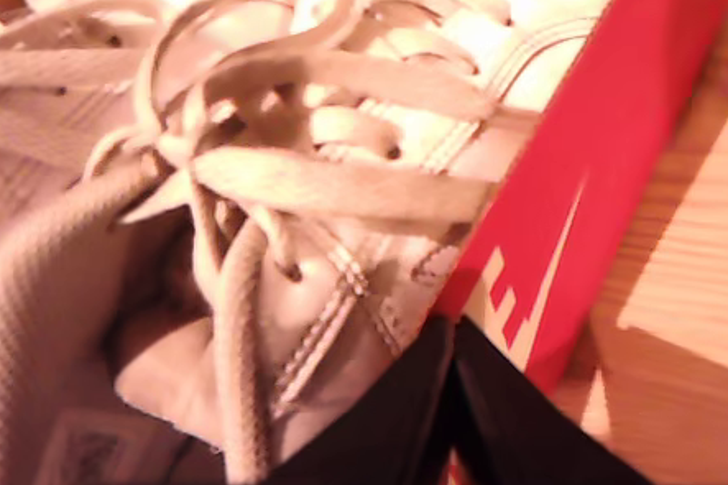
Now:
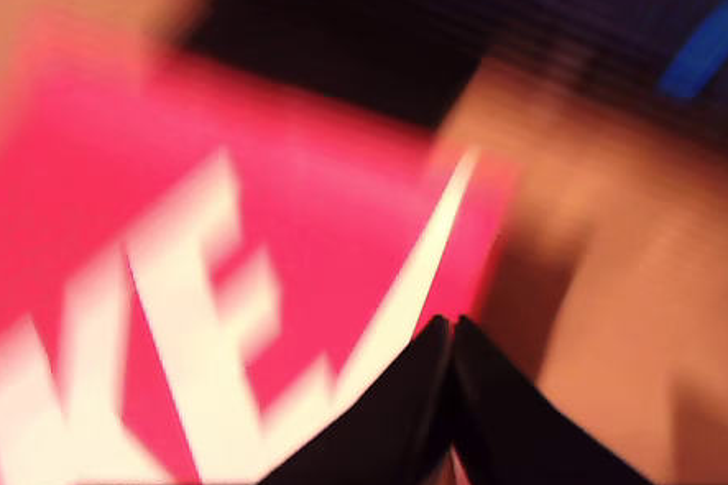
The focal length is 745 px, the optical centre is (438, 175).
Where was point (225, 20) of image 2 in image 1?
out of view
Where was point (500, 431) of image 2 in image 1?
on the gripper
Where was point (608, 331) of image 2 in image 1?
out of view
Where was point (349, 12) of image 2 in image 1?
out of view
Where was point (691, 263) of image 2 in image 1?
out of view
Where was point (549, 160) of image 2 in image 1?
out of view
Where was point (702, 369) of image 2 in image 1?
out of view
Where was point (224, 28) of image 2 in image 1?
out of view
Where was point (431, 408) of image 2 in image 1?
on the gripper
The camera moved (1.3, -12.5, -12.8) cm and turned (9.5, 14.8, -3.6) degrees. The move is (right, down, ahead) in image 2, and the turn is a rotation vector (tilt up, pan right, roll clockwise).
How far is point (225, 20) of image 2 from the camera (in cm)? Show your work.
Match in image 1: out of view, so can't triangulate
Estimated depth ≈ 50.5 cm
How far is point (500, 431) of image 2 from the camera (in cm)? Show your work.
Match in image 1: it moves with the camera, so can't triangulate
Estimated depth ≈ 9.1 cm
